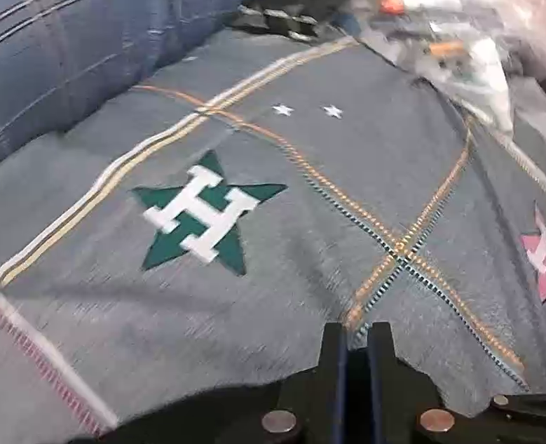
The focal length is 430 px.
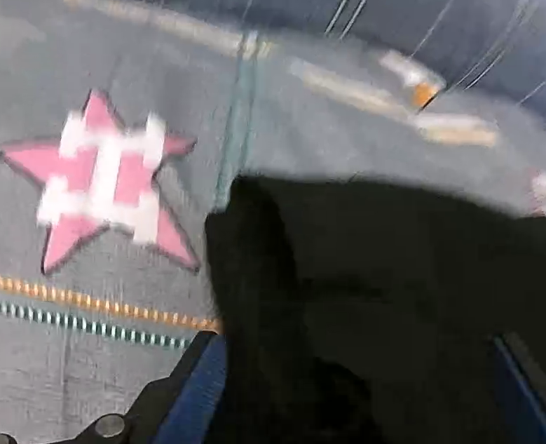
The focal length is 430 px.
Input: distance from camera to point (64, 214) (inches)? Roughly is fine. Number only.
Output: 7
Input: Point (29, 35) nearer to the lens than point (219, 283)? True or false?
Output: false
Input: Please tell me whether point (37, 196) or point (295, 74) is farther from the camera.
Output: point (295, 74)
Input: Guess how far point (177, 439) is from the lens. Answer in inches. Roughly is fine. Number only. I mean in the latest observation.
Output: 3
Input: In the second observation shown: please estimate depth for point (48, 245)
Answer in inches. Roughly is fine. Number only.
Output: 7
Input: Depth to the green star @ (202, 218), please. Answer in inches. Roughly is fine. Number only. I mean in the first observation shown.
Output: 12
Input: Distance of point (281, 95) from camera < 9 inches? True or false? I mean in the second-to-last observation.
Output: false
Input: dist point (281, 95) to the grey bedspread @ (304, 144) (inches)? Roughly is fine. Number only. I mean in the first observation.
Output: 3
